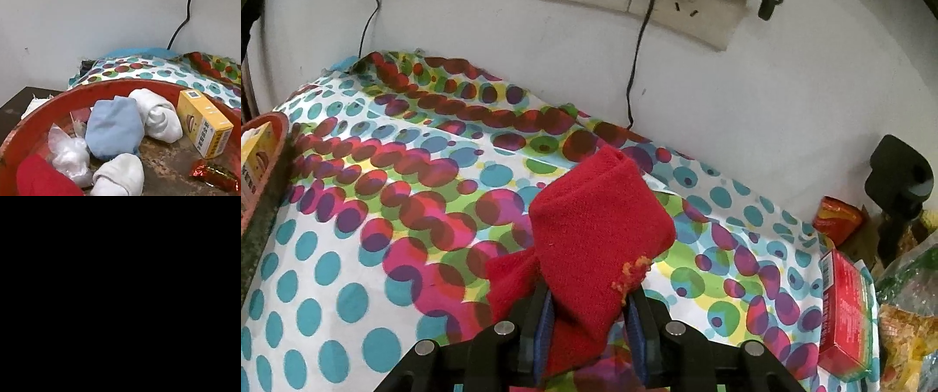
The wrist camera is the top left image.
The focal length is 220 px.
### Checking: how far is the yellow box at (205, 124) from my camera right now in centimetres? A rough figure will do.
25 cm

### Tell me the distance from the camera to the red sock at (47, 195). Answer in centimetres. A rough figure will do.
15 cm

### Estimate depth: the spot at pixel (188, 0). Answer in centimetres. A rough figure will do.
42 cm

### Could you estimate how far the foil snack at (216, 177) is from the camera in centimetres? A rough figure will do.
22 cm

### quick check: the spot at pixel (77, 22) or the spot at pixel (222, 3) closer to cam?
The spot at pixel (222, 3)

